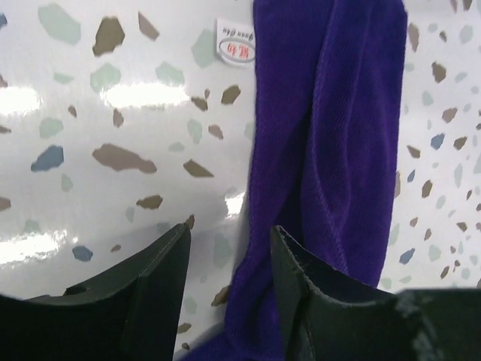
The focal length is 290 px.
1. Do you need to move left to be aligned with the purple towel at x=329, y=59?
no
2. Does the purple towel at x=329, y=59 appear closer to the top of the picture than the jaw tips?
Yes.
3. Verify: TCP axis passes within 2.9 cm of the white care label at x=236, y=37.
no
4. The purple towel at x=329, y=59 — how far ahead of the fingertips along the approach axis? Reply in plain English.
The forward offset of the purple towel at x=329, y=59 from the gripper's fingertips along the gripper's pointing direction is 8.4 cm.
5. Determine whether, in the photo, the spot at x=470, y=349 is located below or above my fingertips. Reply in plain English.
The spot at x=470, y=349 appears below the fingertips in the photo.
